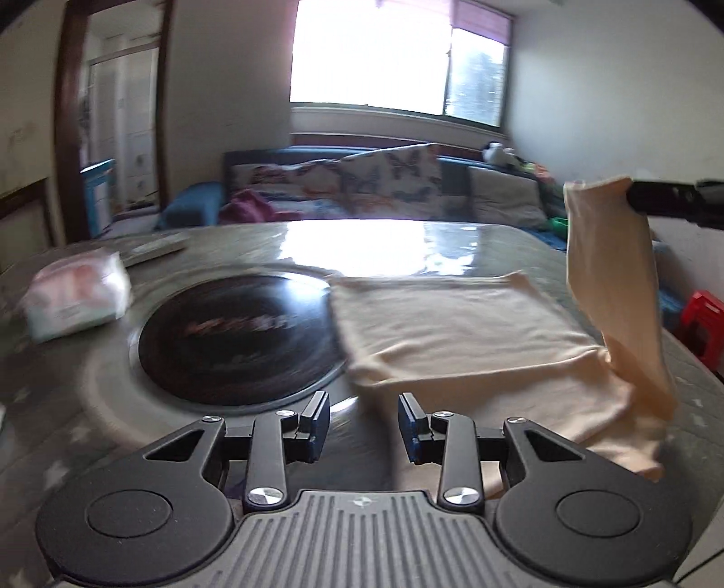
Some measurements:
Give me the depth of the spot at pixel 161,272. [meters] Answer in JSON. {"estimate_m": 0.41}
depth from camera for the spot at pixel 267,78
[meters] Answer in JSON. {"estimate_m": 1.56}
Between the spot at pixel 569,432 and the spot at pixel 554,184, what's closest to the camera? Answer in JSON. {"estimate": "spot at pixel 569,432"}
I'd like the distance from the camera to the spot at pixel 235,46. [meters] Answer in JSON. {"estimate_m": 1.37}
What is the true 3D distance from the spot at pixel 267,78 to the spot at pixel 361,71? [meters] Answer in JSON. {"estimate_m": 1.11}
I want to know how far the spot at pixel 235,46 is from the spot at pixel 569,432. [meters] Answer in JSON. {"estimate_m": 2.23}
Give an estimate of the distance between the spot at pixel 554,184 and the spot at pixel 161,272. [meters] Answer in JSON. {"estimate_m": 2.81}
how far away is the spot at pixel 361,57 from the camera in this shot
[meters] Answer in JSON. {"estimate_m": 2.19}
